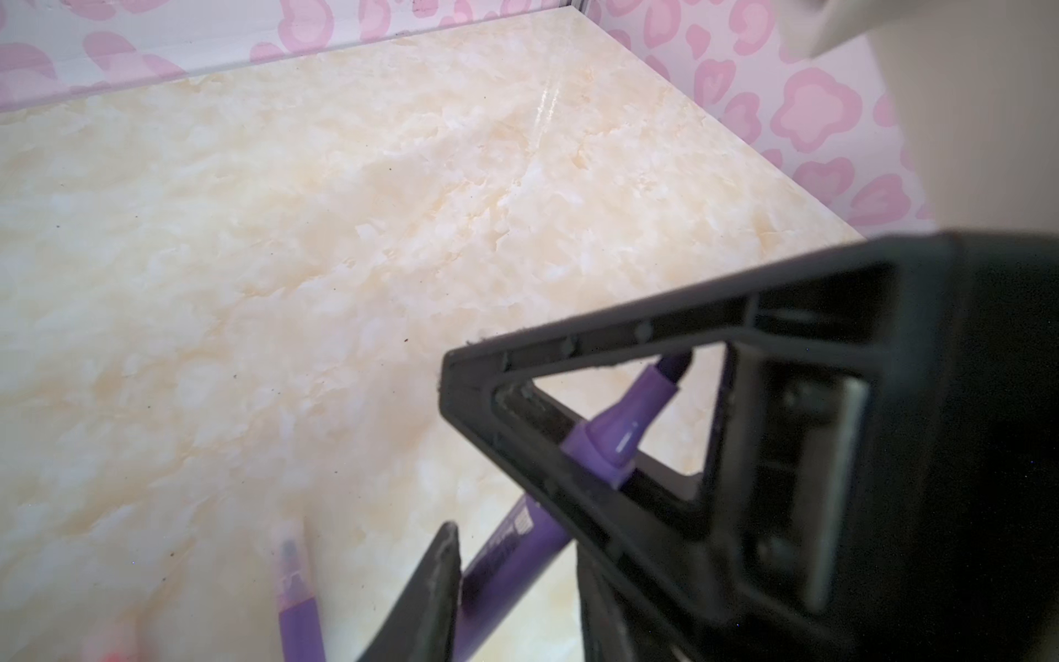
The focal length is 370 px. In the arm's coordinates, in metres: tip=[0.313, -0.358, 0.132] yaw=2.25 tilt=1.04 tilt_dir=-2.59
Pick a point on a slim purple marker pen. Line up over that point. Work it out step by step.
Slim purple marker pen: pixel (619, 421)
Spot straight below the gripper: (512, 544)
Offset right in the image ≈ 0.014 m
Offset up in the image ≈ 0.018 m
Image right, in the arm's axes = (cos(yaw), sin(yaw)) = (cos(2.25), sin(2.25)) = (-0.628, 0.778)
Image up, in the arm's axes = (-sin(yaw), cos(yaw)) = (-0.778, -0.628)
Move = offset right × image right + offset up × image up = 0.014 × (-0.628, 0.778) + 0.018 × (-0.778, -0.628) = (-0.023, 0.000) m
Target = tip + move = (0.313, -0.358) + (-0.023, 0.000) = (0.290, -0.358) m
Length of the move = √((-0.023)² + 0.000²) = 0.023 m
Lined up already (within 0.02 m)? 0.023 ≥ 0.02, so no
